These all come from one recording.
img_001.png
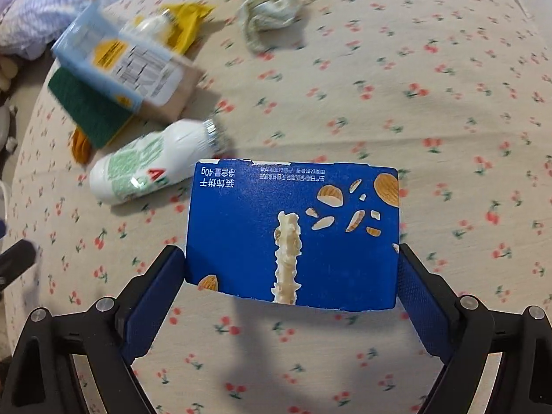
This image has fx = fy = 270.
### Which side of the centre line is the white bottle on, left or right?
Left.

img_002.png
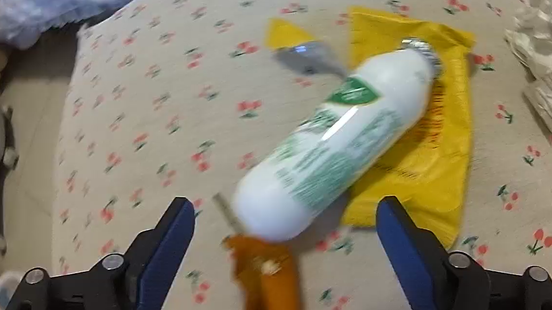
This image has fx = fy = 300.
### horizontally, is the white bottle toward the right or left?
Right.

